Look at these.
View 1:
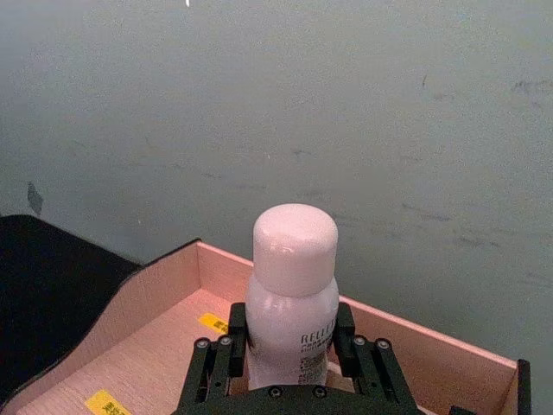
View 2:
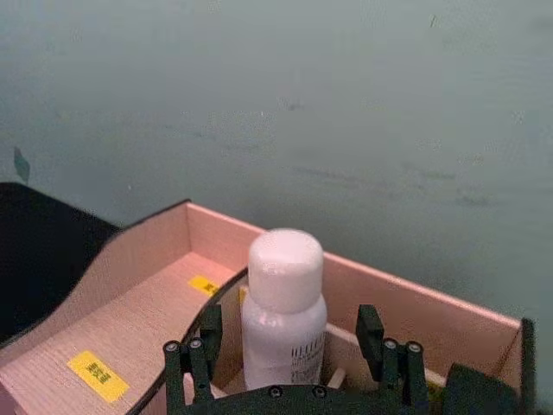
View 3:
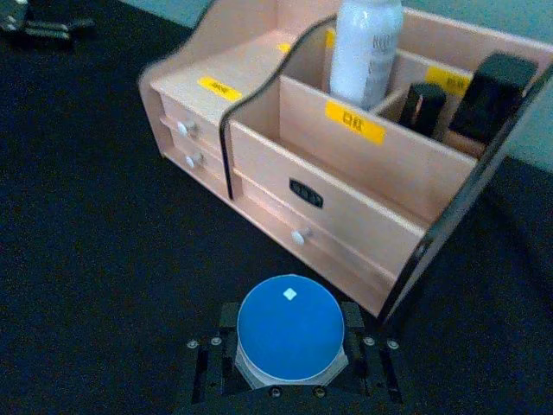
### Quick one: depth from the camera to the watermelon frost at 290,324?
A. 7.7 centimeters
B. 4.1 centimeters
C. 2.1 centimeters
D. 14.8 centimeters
D

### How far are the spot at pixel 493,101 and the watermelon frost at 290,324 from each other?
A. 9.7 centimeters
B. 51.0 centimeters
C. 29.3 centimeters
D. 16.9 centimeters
D

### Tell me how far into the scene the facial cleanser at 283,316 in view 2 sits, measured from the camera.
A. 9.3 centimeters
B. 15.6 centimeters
B

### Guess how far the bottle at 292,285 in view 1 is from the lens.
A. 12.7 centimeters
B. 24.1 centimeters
A

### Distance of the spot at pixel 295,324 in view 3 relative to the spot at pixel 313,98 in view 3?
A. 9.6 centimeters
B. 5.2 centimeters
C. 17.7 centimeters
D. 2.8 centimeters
C

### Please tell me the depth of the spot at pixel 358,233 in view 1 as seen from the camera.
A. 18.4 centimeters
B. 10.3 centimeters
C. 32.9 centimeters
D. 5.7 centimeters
C

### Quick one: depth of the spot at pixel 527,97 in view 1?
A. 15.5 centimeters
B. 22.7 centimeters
B

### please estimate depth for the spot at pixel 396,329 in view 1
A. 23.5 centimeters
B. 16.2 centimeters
A

